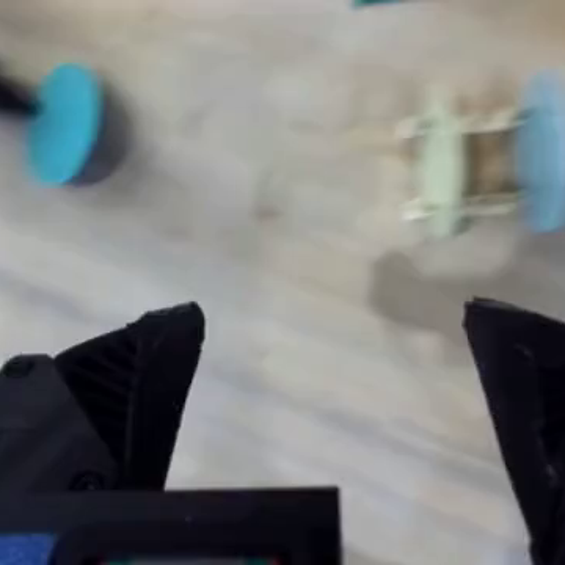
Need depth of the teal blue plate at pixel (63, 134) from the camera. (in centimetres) 53.6 centimetres.
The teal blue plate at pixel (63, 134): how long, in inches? 4.4 inches.
